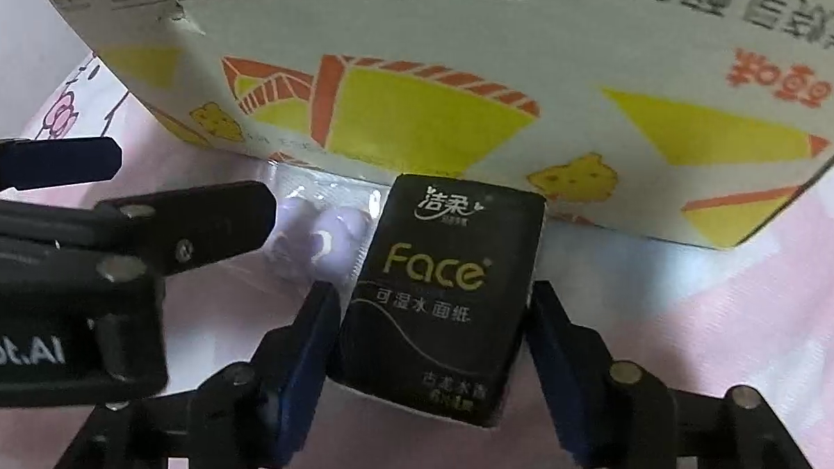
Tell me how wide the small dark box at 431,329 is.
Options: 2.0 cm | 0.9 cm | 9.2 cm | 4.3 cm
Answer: 4.3 cm
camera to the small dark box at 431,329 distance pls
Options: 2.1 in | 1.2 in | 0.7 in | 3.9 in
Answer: 3.9 in
